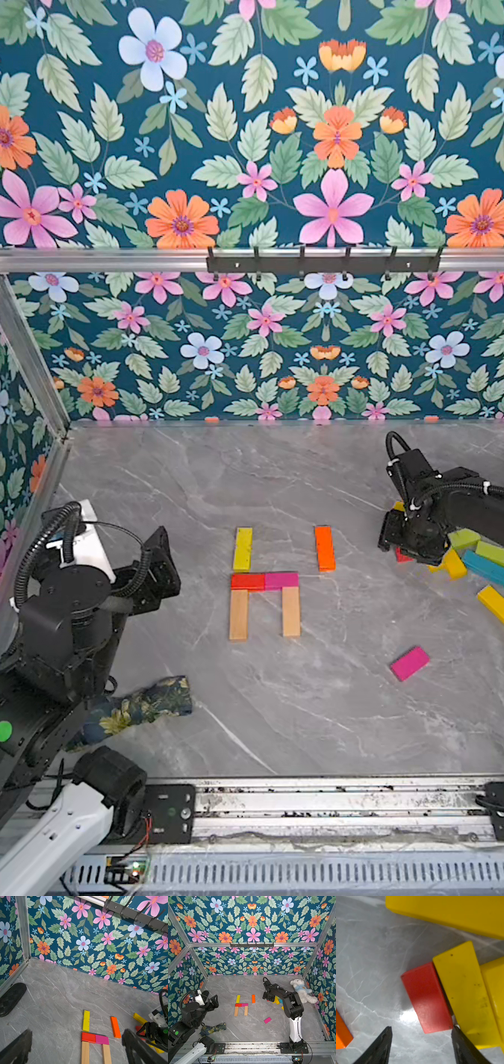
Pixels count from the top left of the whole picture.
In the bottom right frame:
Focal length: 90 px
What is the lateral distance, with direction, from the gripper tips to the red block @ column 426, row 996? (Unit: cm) right by 0.7 cm
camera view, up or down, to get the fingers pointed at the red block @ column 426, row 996 up
